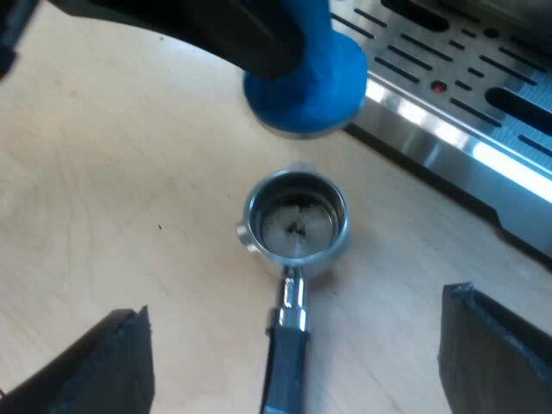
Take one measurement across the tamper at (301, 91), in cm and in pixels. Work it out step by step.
Real size ≈ 4.2 cm
Opposite edges: (282, 131), (333, 29)
Size in the image = sqrt((333 - 282)^2 + (131 - 29)^2) = 114 px
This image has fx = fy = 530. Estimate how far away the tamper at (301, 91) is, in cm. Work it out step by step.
Depth = focal length * real size / size in the image = 530 * 4.2 / 114 = 19.5 cm
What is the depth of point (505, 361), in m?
0.085
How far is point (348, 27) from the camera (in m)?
0.386
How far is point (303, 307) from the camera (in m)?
0.302
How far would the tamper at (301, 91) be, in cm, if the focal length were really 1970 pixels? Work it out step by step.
Depth = focal length * real size / size in the image = 1970 * 4.2 / 114 = 72.6 cm
